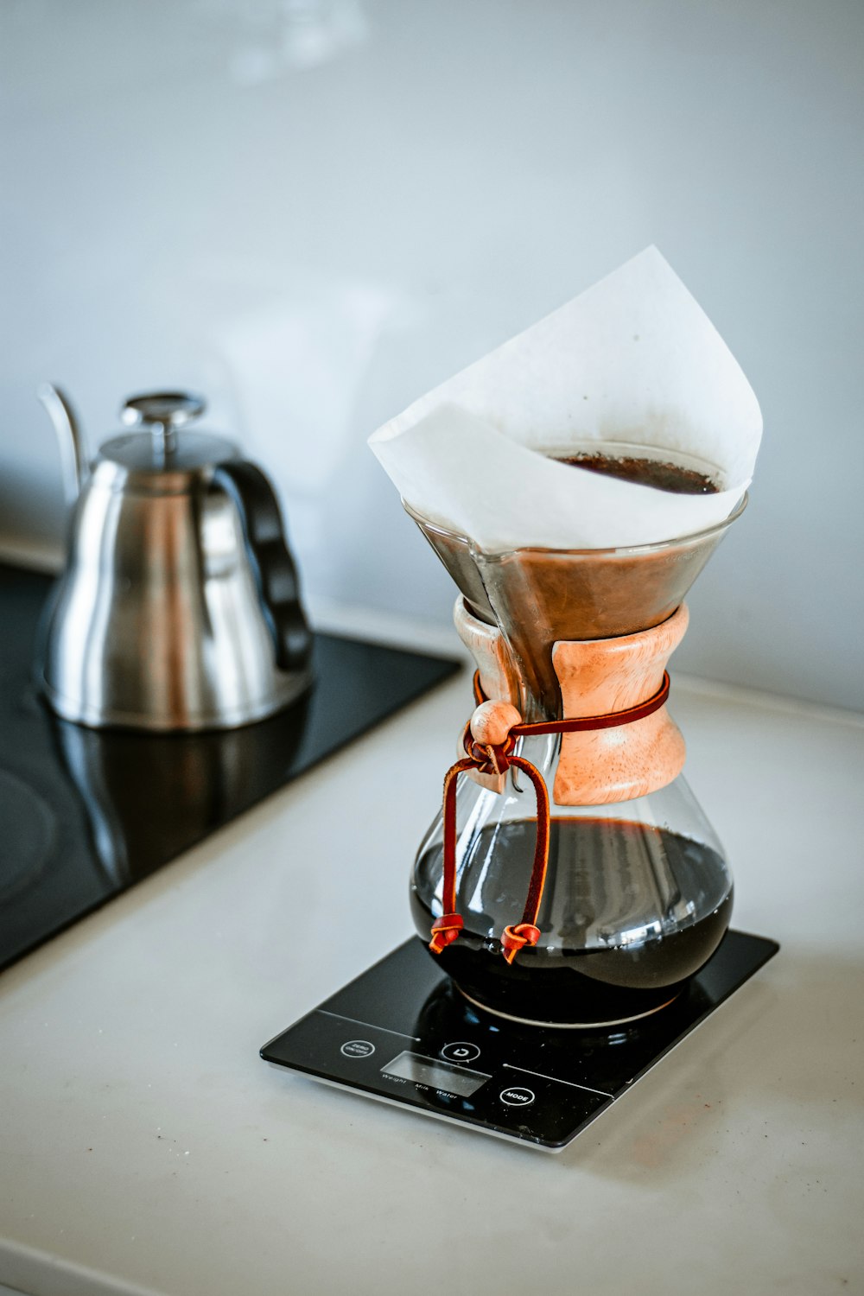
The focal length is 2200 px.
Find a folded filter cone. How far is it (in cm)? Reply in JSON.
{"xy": [560, 508], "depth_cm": 79.4}
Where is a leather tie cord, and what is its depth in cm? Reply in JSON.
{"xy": [540, 852], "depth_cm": 83.4}
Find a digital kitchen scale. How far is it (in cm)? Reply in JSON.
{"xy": [490, 1051], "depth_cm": 88.1}
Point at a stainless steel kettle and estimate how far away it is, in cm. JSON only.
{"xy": [171, 580], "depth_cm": 119.0}
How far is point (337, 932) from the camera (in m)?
0.984
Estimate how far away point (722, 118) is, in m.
1.134
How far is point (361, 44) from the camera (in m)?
1.227
